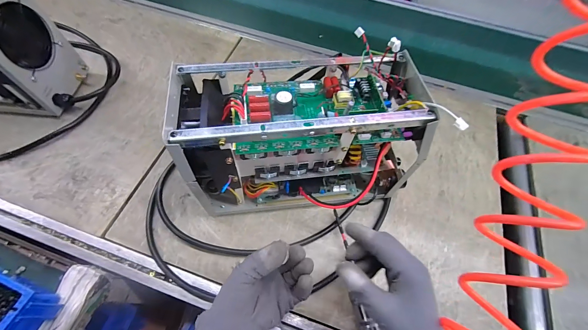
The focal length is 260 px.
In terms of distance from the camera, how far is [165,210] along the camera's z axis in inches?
19.03

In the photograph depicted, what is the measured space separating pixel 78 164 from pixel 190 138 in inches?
15.28

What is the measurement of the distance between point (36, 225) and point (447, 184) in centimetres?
80.2

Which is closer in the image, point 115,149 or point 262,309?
point 262,309

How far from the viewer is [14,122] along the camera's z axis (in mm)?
561

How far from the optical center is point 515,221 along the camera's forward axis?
0.24 meters

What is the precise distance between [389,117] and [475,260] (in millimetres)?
351

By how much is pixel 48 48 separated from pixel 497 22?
3.692 feet

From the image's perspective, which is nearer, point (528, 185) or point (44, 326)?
point (44, 326)

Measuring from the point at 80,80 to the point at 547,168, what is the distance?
108.8 centimetres

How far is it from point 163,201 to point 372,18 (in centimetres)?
87.4

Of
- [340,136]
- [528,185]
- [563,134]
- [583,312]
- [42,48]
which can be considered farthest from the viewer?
[563,134]

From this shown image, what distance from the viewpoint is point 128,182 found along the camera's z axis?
51.1 cm

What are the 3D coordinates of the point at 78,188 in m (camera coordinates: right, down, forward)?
(-0.414, 0.046, 0.500)

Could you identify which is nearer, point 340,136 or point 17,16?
point 340,136

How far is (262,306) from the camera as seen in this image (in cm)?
29.0

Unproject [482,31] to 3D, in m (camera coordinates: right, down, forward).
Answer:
(0.571, -0.404, 0.788)

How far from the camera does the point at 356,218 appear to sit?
0.51 metres

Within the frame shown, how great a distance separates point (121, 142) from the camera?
1.799ft

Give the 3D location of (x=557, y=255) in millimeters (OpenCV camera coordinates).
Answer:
(513, 176, 505)

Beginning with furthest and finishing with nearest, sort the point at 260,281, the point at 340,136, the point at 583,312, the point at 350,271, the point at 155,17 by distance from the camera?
the point at 155,17, the point at 583,312, the point at 340,136, the point at 260,281, the point at 350,271

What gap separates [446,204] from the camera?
0.53 metres

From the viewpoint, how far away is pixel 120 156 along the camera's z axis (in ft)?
1.76
